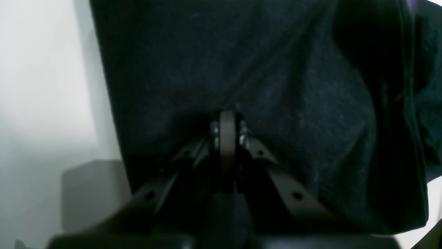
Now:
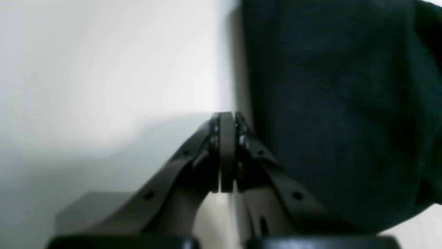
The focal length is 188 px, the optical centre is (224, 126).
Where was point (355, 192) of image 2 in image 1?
[220, 231]
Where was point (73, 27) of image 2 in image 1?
out of view
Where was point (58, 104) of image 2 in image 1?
out of view
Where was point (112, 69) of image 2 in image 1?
out of view
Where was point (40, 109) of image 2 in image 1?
out of view
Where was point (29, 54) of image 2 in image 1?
out of view
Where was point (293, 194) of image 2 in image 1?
on the gripper
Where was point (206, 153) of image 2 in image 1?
on the gripper
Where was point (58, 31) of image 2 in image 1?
out of view
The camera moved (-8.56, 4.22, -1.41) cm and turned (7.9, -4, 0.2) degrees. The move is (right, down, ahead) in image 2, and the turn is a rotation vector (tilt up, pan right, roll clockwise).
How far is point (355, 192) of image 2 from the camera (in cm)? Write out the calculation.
In image 1: (220, 231)
Lens distortion: small
Without the rotation = (220, 231) rotated by (-7.9, 4, -0.2) degrees = (234, 268)
Shift in x = 234 - 355 = -121 px
Pixels from centre = 234 - 224 = 10 px
Depth = (focal length * move right - pixels from centre * move ahead) / shift = (188 * (-8.56) - 10 * (-1.41)) / (-121) = (-1609.28 - (-14.1)) / (-121) = -1595.18 / (-121) = 13.2 cm
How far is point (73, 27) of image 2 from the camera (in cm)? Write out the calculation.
In image 1: out of view, so can't triangulate
Estimated depth ≈ 11.6 cm
